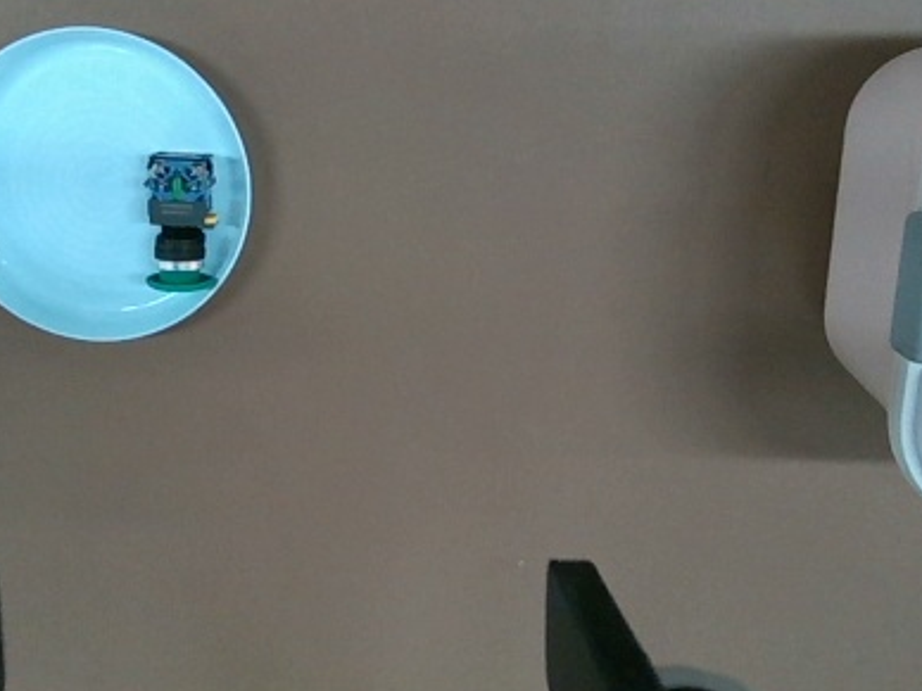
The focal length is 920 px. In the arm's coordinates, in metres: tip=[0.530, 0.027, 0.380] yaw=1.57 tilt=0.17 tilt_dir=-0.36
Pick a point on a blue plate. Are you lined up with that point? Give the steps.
Blue plate: at (58, 119)
Spot straight below the gripper: (358, 177)
Error right in the picture ≈ -0.174 m
Error up in the picture ≈ 0.037 m
Picture right, in the arm's axes = (cos(yaw), sin(yaw)) = (cos(1.57), sin(1.57)) = (0.001, 1.000)
Picture up, in the arm's axes = (-sin(yaw), cos(yaw)) = (-1.000, 0.001)
Move = error right * picture right + error up * picture up = -0.174 * (0.001, 1.000) + 0.037 * (-1.000, 0.001) = (-0.037, -0.174) m
Goal = tip + move = (0.530, 0.027) + (-0.037, -0.174) = (0.493, -0.147) m
Distance to move = sqrt((-0.037)^2 + (-0.174)^2) = 0.178 m
Lined up (within 0.02 m)? 0.178 >= 0.02, so no
